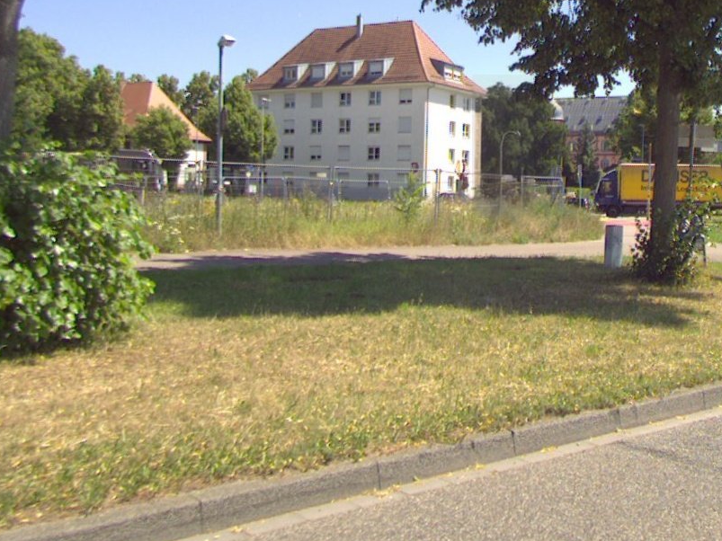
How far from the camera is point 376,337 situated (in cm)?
845

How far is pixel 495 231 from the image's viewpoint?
1014 inches

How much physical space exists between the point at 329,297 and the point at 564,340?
4.23m

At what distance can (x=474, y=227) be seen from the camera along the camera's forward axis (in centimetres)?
2607

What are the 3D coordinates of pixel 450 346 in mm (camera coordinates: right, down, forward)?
(802, 641, 7867)

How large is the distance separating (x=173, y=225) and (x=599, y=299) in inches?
411

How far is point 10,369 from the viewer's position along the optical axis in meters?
7.14

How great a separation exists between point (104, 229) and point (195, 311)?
8297 mm

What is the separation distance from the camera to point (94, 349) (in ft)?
26.6

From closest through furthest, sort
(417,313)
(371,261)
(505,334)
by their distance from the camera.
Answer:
(505,334) → (417,313) → (371,261)

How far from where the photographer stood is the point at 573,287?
42.1ft

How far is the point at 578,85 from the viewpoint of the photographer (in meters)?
16.2

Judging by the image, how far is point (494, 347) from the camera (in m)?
7.94

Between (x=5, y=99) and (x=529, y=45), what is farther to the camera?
(x=5, y=99)

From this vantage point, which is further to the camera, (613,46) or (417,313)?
(613,46)

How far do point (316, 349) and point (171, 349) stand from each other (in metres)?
1.26

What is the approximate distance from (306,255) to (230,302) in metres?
7.41

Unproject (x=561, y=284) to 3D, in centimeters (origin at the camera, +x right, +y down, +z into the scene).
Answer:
(300, 21, 1312)

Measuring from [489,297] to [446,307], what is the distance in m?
1.42

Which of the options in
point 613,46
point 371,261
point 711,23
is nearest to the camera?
point 711,23

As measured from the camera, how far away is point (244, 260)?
679 inches

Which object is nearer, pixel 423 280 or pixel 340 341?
pixel 340 341

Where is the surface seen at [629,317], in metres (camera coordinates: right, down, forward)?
(2.89, 0.49, 9.40)
